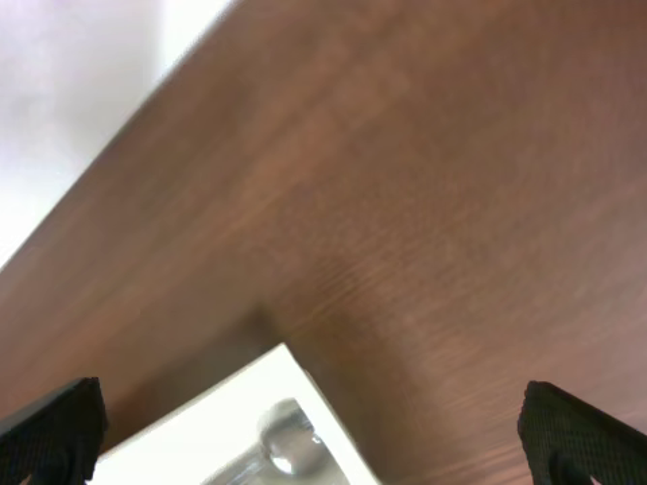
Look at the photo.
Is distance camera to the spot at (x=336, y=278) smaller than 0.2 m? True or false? False.
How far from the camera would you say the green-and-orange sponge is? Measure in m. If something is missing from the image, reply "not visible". not visible
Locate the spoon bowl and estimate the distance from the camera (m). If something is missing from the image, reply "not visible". (x=287, y=434), 0.376 m
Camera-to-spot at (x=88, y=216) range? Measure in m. 0.434
